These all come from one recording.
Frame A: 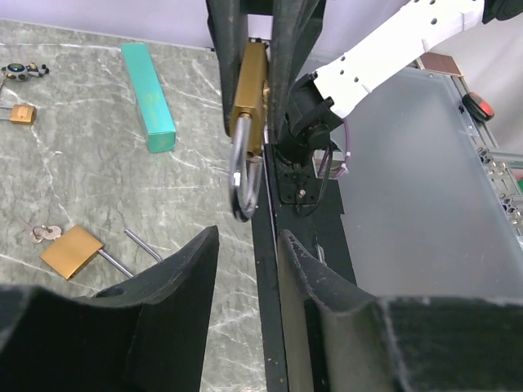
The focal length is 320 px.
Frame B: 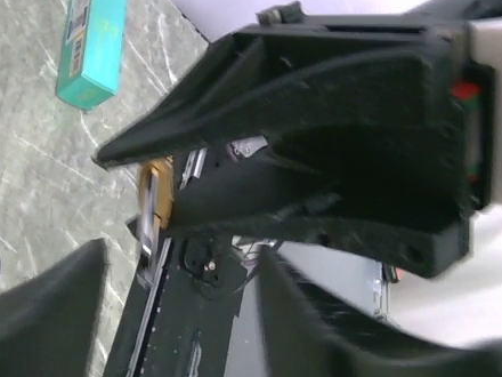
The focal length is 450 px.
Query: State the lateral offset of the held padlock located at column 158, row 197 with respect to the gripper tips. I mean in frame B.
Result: Around 1.0 cm to the left.
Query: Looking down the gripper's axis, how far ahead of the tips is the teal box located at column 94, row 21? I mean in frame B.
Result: Around 32.4 cm to go.
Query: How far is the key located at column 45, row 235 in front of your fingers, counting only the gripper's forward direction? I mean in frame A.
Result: 13.1 cm or so.
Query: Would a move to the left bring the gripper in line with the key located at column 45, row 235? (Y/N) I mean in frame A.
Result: Y
